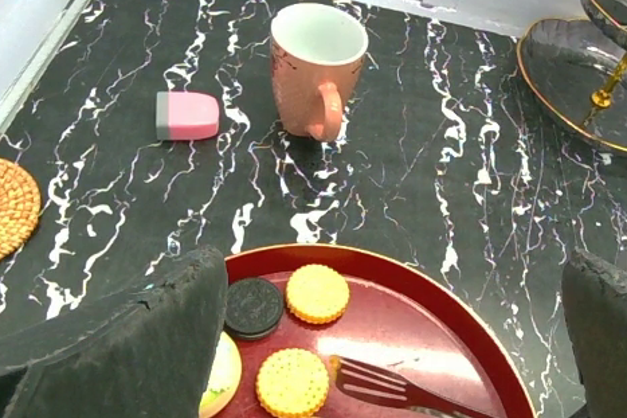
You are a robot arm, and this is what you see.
If the red tray at (410, 328) were dragged vertically to the bottom of the photo, would the bottom-left quarter contain it?

no

Compared with panning right, does panning the camera left carry more or less chance of the red tray at (410, 328) blocking the middle of the view?

less

